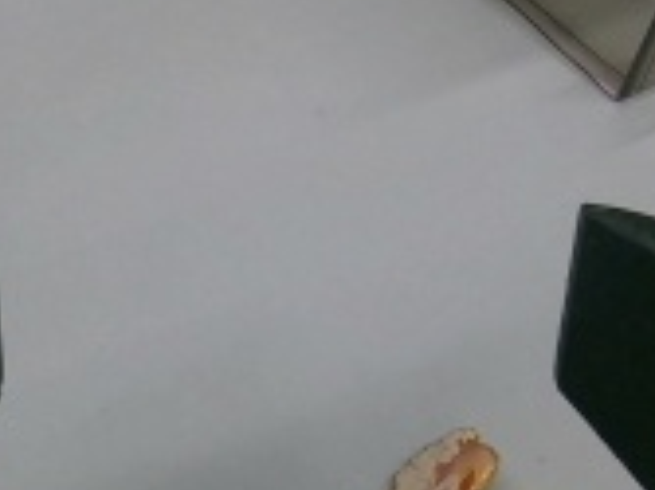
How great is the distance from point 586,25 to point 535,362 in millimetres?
107

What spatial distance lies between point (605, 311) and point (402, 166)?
127 mm

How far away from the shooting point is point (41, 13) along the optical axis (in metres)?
0.265

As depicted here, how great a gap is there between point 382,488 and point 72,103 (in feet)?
0.460

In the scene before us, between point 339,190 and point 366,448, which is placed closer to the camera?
point 366,448

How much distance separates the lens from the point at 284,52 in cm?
25.5

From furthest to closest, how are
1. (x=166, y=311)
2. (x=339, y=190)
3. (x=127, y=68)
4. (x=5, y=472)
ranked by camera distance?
1. (x=127, y=68)
2. (x=339, y=190)
3. (x=166, y=311)
4. (x=5, y=472)

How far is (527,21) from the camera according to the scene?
267 millimetres

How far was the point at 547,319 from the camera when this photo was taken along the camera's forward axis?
0.651 ft

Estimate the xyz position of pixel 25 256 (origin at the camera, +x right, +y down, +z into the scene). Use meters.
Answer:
(-0.075, 0.003, 0.203)

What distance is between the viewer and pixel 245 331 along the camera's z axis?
0.192m

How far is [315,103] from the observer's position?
0.792 feet

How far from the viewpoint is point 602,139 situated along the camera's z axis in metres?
0.235

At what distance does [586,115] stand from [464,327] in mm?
80

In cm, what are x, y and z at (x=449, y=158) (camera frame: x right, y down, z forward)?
(3.1, -2.3, 23.0)

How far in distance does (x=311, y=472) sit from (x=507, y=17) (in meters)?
0.161

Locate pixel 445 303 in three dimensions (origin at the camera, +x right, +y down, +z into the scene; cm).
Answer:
(2.6, 1.4, 20.0)

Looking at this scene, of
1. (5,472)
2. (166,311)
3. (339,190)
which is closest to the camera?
(5,472)

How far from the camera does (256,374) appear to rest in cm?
18.6

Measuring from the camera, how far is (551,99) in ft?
0.802

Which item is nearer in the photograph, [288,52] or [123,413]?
[123,413]
